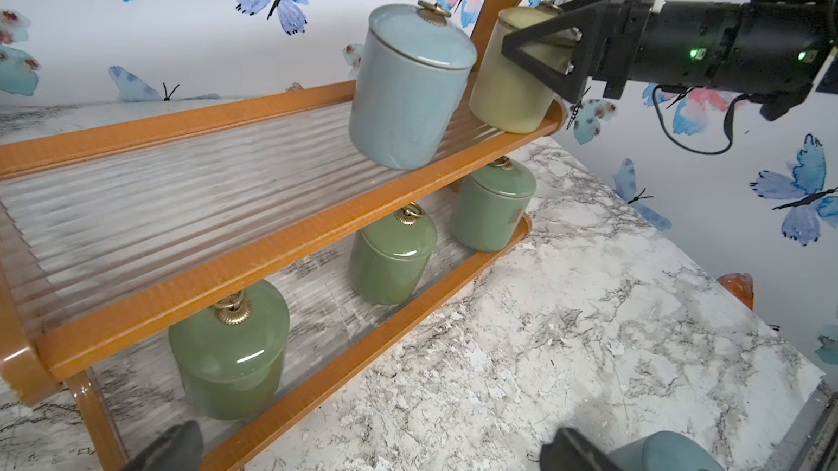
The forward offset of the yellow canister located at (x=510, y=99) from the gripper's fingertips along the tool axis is 11.7 inches.
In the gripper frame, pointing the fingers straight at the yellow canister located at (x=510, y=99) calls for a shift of 5.3 inches to the right and 1.5 inches up.
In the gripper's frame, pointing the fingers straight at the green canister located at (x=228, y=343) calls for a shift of 3.3 inches to the left and 2.7 inches down.
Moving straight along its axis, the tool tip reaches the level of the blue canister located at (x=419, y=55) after 7.4 inches.
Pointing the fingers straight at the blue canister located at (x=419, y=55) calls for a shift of 1.3 inches to the right and 3.1 inches up.
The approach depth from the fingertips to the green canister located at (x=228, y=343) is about 4.2 inches.
